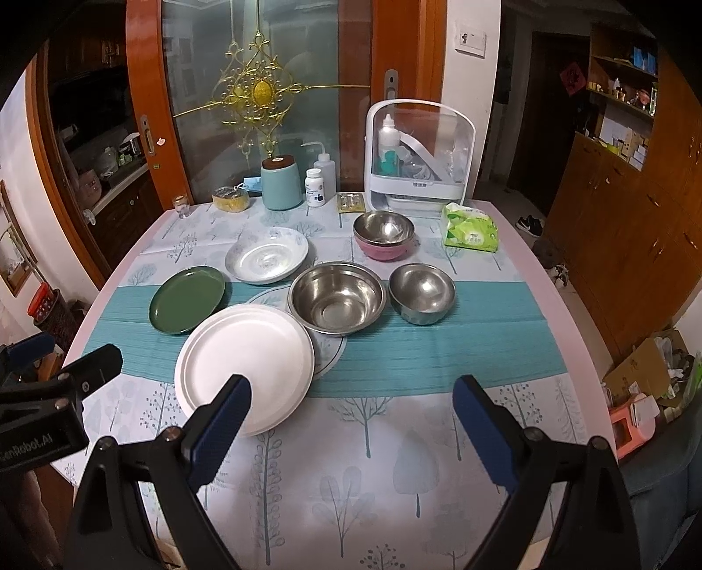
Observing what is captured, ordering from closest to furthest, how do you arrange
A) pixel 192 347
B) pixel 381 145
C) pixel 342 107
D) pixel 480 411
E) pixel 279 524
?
pixel 480 411 → pixel 279 524 → pixel 192 347 → pixel 381 145 → pixel 342 107

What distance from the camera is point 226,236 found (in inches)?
24.18

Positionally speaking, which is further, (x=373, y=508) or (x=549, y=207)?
(x=549, y=207)

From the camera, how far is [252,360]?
384mm

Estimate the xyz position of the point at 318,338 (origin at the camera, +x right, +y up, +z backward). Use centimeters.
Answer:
(-5.3, -5.7, -41.6)

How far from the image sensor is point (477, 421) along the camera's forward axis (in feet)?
0.29

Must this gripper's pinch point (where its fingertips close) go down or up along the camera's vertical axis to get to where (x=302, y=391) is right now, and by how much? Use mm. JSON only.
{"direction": "down", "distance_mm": 81}

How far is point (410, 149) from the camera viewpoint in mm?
524

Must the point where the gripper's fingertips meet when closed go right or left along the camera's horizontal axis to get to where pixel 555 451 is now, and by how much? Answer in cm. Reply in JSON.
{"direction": "right", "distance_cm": 6.3}

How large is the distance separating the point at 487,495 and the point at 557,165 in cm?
291.2

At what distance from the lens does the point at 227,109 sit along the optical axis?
57.3 cm

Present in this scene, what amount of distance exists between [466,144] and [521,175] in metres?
2.88

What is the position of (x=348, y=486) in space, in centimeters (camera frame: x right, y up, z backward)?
(-0.4, -22.3, -26.9)

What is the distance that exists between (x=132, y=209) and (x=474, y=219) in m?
1.86

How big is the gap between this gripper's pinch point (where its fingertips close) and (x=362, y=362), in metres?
0.26

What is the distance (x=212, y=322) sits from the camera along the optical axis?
0.41 metres

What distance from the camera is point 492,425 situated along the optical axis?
7.6 cm

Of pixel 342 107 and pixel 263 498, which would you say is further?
pixel 342 107

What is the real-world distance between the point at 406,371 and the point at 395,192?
42.0cm

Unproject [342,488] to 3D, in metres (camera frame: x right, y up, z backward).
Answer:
(-0.011, -0.225, -0.267)

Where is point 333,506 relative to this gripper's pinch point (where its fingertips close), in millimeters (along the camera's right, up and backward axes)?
(-23, -206, -121)

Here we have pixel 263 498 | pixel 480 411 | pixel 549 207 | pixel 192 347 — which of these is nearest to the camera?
pixel 480 411

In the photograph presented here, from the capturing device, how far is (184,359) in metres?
0.36

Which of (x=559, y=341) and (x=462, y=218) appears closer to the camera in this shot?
(x=559, y=341)

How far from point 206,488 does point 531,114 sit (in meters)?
3.55

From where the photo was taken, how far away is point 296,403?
32.3 centimetres

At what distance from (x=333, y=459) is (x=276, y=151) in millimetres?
785
